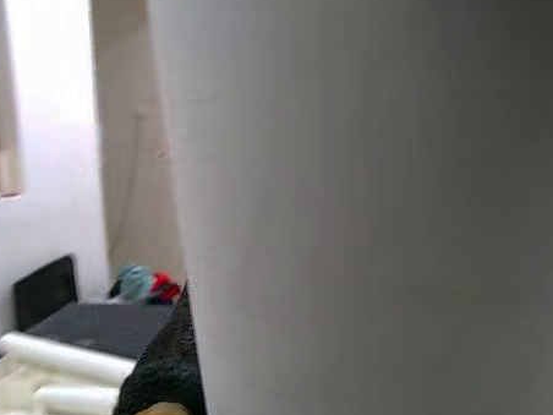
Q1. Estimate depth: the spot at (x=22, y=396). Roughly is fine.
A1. Somewhere near 52 cm.

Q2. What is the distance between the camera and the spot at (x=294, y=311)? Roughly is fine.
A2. About 6 cm from the camera.

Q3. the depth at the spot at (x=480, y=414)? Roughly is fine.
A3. It's about 6 cm away.

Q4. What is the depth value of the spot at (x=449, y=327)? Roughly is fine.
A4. It's 6 cm away.

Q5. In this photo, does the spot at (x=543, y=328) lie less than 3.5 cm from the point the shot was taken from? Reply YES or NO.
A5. NO.

